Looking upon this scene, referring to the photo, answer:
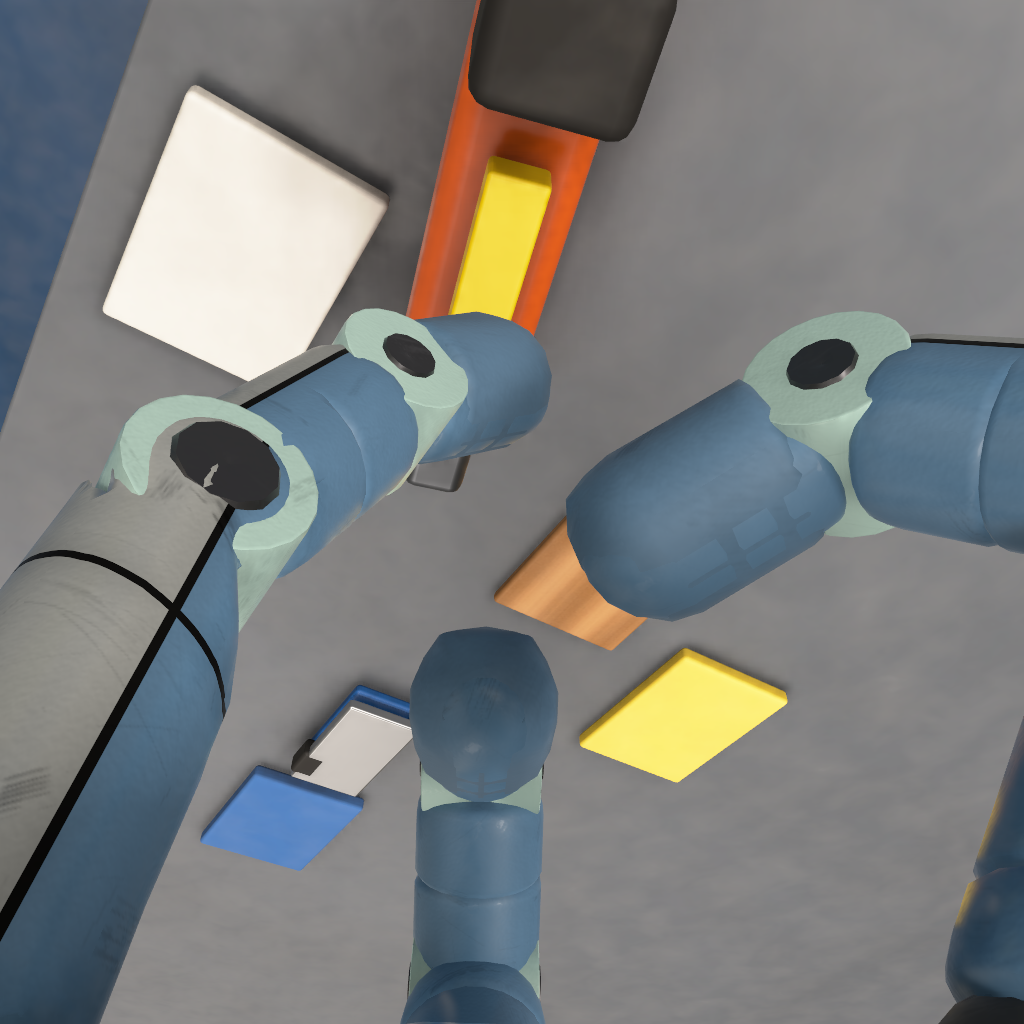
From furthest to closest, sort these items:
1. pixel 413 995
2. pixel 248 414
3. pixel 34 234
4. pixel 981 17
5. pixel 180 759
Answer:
1. pixel 34 234
2. pixel 981 17
3. pixel 413 995
4. pixel 248 414
5. pixel 180 759

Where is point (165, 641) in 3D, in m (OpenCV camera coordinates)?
(-0.024, 0.009, 0.068)

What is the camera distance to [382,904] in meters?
0.880

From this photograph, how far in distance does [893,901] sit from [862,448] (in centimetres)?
91.3

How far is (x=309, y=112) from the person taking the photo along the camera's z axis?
397 millimetres

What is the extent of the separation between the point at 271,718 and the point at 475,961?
58.7 cm

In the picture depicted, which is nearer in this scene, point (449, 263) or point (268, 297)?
point (449, 263)

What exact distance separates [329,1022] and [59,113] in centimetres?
116.1

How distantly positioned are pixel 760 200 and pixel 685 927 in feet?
2.354

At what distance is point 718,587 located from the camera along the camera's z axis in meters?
0.094

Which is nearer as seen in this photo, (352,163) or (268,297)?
(352,163)

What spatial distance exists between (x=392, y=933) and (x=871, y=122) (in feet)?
2.659

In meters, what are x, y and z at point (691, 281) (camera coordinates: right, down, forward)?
(0.083, -0.107, 0.448)

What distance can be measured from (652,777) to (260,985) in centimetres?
54.4

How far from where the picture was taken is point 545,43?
11.20 inches

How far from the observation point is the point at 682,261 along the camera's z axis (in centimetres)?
44.2

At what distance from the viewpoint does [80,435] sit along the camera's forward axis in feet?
1.683

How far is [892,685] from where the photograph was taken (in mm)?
654

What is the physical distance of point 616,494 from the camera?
9.3 cm

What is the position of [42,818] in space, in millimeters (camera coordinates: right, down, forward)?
(-27, 18, 56)

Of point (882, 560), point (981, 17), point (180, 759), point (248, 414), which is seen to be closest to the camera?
point (180, 759)

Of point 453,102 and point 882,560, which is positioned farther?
point 882,560

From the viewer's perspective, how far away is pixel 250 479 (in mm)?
82
